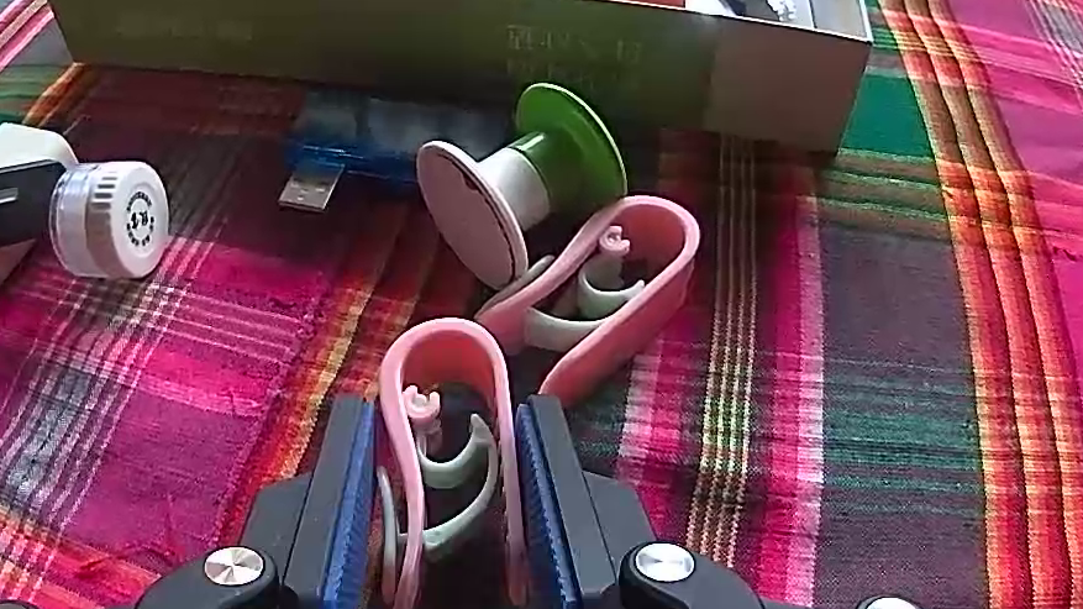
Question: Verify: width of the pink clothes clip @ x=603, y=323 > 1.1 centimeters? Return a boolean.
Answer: True

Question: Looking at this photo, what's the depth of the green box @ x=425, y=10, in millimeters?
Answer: Close to 181 millimeters.

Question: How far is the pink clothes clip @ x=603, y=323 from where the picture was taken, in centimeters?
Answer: Close to 13.6 centimeters.

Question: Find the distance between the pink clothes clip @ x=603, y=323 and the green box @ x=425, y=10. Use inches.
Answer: It's about 3.5 inches.

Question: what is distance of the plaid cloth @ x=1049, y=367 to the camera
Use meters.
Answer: The depth is 0.126 meters.

